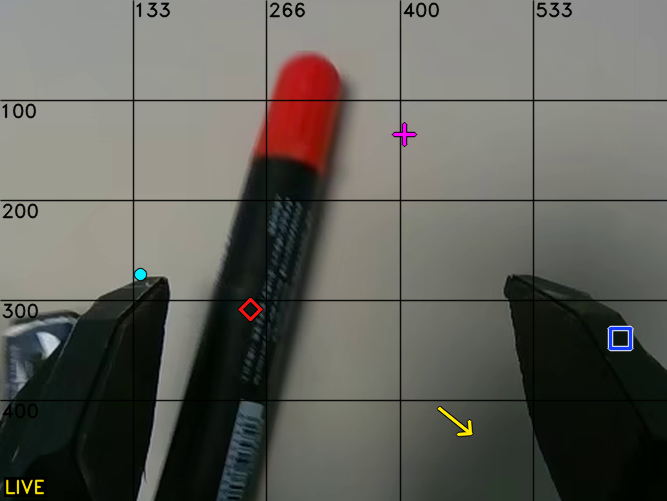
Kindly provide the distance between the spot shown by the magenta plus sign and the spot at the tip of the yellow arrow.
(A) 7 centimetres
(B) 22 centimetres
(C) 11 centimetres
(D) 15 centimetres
(A)
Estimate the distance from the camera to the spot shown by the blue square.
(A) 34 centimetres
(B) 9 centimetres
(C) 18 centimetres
(B)
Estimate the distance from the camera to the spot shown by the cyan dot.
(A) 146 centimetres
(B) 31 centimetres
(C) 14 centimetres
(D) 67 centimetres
(C)
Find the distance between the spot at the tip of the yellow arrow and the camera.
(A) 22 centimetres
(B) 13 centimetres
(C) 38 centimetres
(B)
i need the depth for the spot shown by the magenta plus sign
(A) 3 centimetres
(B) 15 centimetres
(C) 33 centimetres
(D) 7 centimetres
(B)
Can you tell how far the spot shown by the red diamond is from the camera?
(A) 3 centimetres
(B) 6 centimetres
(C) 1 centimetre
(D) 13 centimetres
(D)
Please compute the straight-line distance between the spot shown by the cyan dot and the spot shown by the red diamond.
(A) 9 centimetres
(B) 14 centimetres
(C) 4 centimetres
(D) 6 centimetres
(C)
